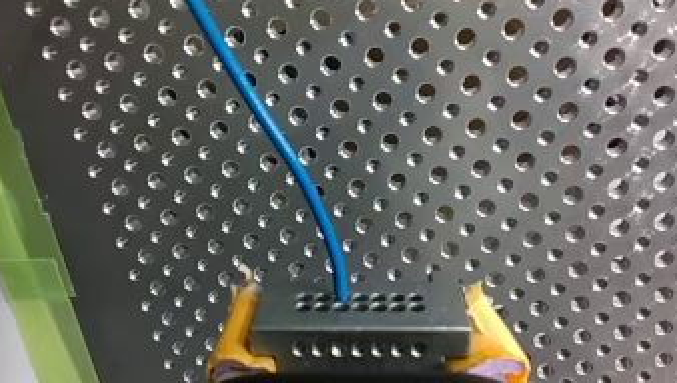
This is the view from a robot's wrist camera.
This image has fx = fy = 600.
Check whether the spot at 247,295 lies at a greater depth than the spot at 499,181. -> no
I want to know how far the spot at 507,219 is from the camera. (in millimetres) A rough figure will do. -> 297 mm
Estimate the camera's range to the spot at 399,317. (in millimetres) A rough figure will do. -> 110 mm
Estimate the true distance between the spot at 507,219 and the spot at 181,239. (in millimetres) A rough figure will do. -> 169 mm
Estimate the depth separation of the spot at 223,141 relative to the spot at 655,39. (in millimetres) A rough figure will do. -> 40 mm
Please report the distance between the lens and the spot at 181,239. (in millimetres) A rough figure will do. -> 320 mm
